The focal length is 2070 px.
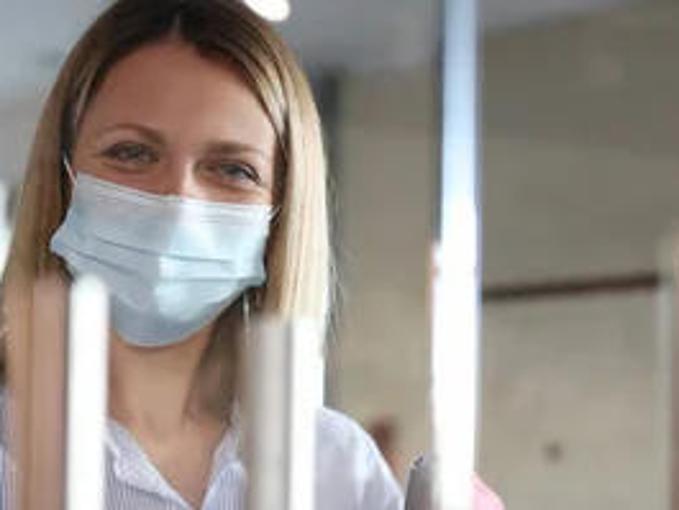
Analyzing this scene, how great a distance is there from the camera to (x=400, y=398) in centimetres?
95

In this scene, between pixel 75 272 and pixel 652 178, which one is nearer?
pixel 75 272

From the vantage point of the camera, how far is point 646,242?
3.93 feet

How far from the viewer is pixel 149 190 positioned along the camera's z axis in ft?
2.71

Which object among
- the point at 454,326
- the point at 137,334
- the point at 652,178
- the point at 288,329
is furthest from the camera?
the point at 652,178

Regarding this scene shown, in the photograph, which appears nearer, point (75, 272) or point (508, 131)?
point (75, 272)

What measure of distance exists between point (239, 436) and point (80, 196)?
0.38 feet

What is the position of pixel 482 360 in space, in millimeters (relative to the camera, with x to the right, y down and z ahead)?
(74, 54, 1073)

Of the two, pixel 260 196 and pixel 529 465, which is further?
pixel 529 465

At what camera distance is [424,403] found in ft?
3.15

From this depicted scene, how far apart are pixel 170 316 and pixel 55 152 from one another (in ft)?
0.31

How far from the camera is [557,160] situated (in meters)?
1.16

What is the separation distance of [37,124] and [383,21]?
0.68ft

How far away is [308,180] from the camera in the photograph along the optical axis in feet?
2.89

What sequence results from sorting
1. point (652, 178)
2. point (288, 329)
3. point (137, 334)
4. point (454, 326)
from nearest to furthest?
point (288, 329) < point (137, 334) < point (454, 326) < point (652, 178)

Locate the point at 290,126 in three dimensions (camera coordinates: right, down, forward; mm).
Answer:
(-21, -54, 873)

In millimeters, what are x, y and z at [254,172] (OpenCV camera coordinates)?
(-34, -33, 838)

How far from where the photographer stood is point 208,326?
83 cm

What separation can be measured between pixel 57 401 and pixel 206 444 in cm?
22

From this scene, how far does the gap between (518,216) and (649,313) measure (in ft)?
0.35

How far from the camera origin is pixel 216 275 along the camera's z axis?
2.67ft

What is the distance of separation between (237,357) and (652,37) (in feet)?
1.57

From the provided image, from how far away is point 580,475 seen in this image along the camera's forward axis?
1.14 m
